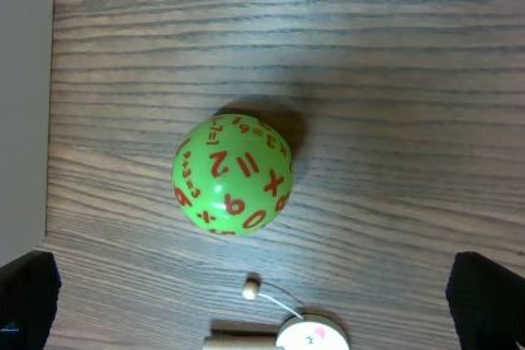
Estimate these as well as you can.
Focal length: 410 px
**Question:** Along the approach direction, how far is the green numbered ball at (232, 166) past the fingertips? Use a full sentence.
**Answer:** Only counting the approach direction, the green numbered ball at (232, 166) is forward of the fingertip plane by 98 millimetres.

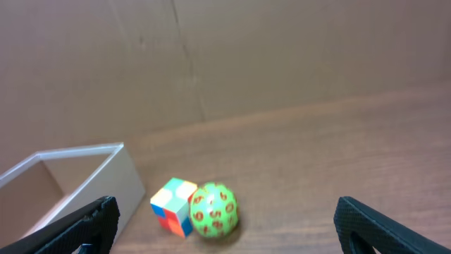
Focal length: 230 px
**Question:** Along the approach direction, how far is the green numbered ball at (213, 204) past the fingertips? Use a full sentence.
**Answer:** Only counting the approach direction, the green numbered ball at (213, 204) is forward of the fingertip plane by 138 millimetres.

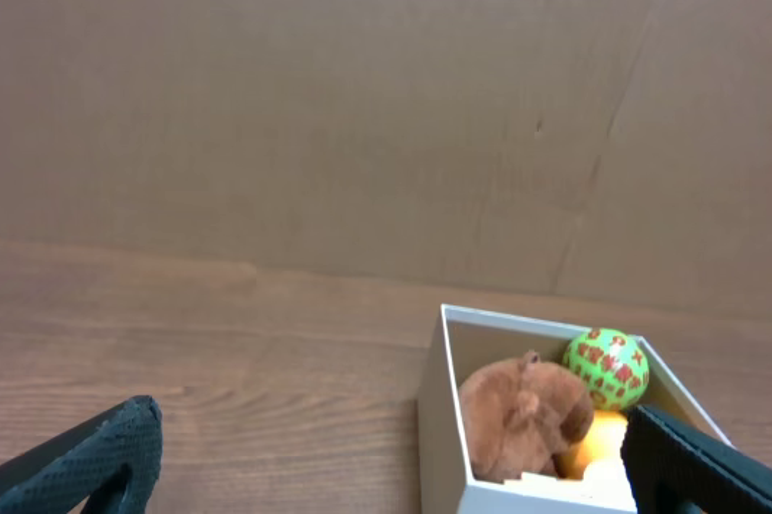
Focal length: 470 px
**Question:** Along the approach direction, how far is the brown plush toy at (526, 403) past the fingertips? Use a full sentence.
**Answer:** Only counting the approach direction, the brown plush toy at (526, 403) is forward of the fingertip plane by 173 millimetres.

